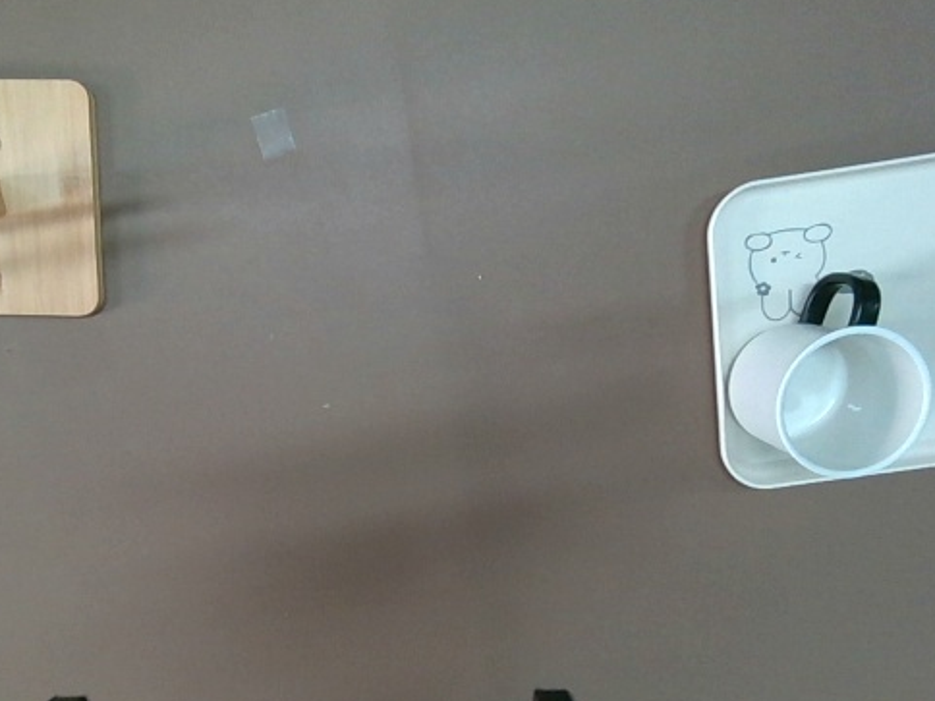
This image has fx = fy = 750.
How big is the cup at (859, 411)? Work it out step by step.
Real span ~ 10.7 cm
Opposite edges: (784, 327), (900, 457)
Span in the image = sqrt((900 - 784)**2 + (457 - 327)**2) = 174 px
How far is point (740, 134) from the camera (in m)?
0.505
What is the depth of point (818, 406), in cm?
54.1
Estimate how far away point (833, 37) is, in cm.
49.2
